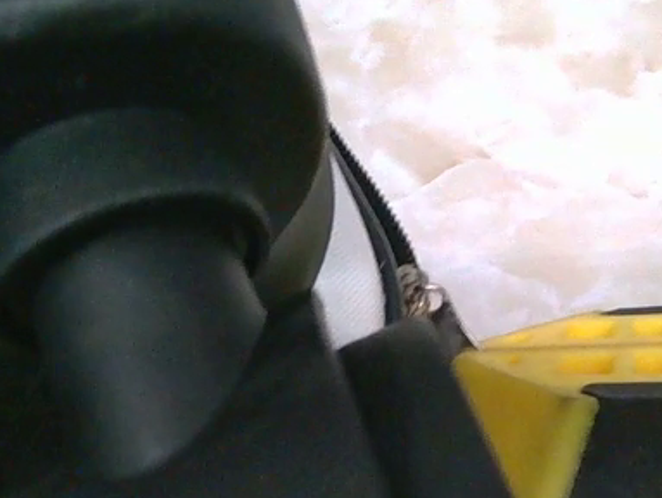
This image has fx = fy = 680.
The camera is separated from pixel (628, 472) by 0.099m.
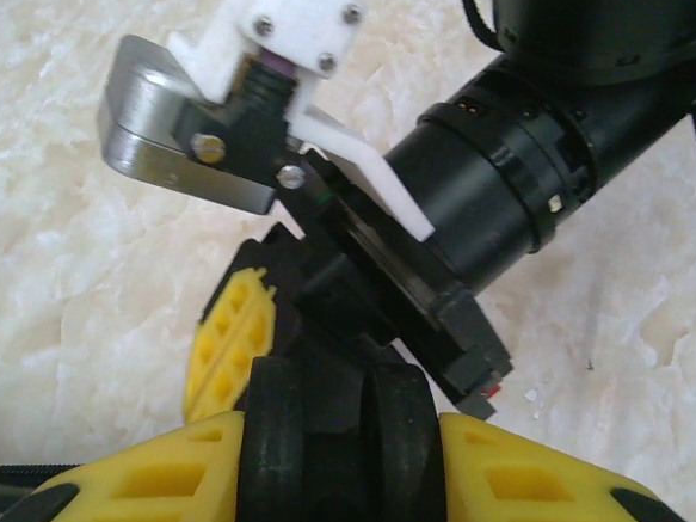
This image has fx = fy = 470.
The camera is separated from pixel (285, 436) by 0.076m.
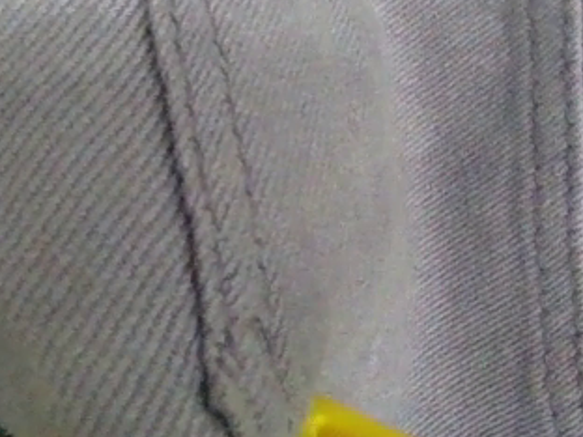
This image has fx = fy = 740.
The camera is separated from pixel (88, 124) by 0.069m.
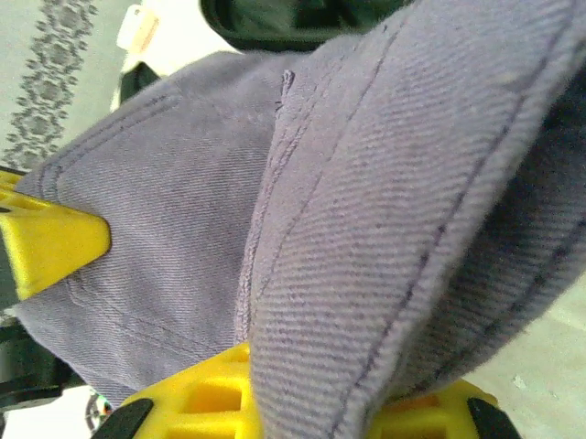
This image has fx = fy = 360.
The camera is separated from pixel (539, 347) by 0.195m.
